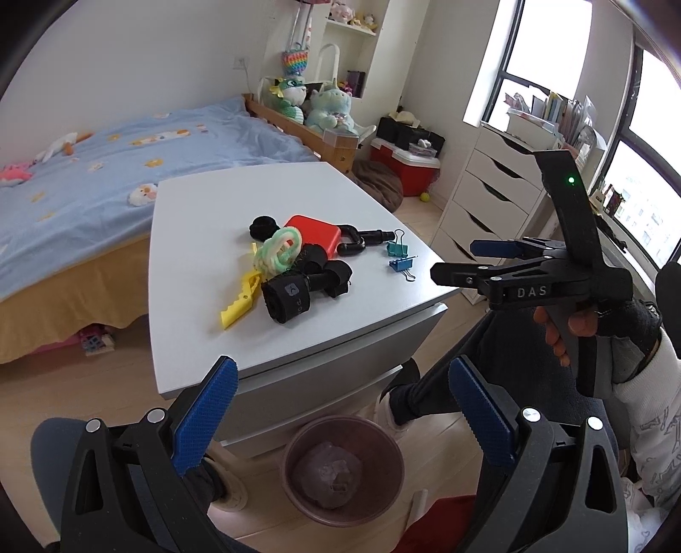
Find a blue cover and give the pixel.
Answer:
(107, 162)

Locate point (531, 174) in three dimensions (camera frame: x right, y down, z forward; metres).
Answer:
(0.641, -0.391, 0.660)

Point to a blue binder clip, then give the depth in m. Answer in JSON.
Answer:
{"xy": [401, 266], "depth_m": 0.295}

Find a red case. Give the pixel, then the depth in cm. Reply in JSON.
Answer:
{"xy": [317, 236], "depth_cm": 27.7}

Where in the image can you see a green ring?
[277,251]

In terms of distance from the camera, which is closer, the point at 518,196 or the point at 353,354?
the point at 353,354

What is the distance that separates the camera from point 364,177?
149.8 cm

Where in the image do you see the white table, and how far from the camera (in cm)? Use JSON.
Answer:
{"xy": [204, 213], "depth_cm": 30.3}

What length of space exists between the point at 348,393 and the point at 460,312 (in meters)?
0.770

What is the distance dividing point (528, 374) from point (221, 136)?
112.2 cm

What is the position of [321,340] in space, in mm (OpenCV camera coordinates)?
(-18, 42, 212)

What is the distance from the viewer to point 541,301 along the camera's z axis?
0.128 metres

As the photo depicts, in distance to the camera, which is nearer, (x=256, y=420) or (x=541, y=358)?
(x=541, y=358)

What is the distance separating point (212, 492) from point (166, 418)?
41.9 centimetres

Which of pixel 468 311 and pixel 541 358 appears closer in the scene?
pixel 541 358

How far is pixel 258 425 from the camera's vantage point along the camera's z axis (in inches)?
11.92

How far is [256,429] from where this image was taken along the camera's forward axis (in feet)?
1.034

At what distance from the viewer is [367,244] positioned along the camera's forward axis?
1.034 feet

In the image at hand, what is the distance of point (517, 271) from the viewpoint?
0.477 feet

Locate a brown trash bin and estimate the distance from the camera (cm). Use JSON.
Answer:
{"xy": [343, 472], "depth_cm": 47.8}

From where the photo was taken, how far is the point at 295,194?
1.241ft

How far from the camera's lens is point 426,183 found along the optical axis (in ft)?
5.371

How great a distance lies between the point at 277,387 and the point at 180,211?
264 mm
